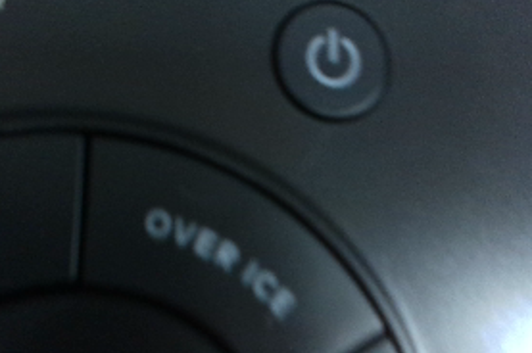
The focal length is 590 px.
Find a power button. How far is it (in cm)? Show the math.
Location: (331, 50)
Endpoints: (332, 4), (332, 117)
Apparent span = 117 - 4 = 113 px
True span: about 1.2 cm
Distance = focal length * true span / apparent span = 590 * 1.2 / 113 = 6.3 cm
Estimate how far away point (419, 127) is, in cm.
6.0
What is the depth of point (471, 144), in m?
0.06
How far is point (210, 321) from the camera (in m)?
0.05
